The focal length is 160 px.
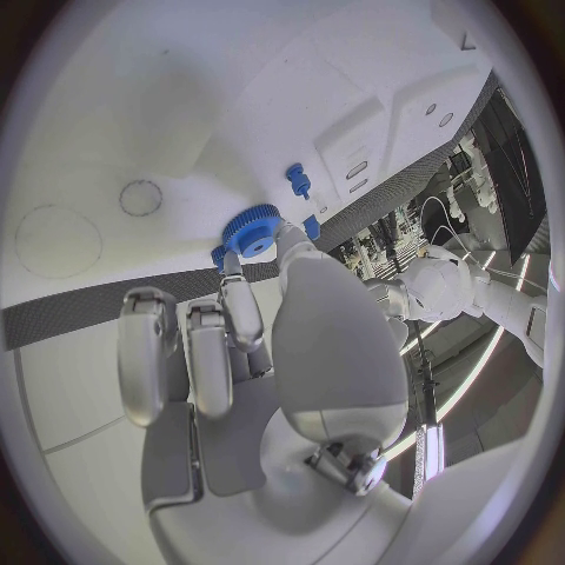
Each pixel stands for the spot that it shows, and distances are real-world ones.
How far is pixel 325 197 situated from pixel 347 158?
0.206 feet

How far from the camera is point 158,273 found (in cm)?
13.9

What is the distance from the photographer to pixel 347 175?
13.6cm

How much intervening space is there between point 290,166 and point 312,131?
28 mm

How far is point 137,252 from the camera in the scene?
9.4cm

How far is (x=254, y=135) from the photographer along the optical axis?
7.0cm

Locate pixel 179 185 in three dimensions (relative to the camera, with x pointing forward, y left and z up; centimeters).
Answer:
(7.3, 5.4, 4.3)

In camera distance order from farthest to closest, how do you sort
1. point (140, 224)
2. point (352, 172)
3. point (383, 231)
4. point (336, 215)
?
point (383, 231) > point (336, 215) > point (352, 172) > point (140, 224)

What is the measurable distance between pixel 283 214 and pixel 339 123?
0.100m

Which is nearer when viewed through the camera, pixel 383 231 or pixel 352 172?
pixel 352 172

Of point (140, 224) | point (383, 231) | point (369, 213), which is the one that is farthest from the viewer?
point (383, 231)

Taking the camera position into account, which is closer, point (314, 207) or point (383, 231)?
point (314, 207)

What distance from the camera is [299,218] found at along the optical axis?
20.0 cm

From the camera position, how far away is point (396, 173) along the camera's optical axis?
179 millimetres

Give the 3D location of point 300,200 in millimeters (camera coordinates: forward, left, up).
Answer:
(158, -25, 69)

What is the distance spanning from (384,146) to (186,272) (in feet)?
0.823

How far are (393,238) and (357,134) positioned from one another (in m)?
0.682

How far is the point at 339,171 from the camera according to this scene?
0.124 metres

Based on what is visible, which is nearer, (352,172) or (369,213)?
(352,172)

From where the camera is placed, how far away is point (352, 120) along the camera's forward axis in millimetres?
77

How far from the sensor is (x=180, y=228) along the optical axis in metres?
0.105

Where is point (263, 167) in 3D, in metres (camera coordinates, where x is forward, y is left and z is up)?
(0.094, 0.009, 0.060)

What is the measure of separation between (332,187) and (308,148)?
0.250 ft
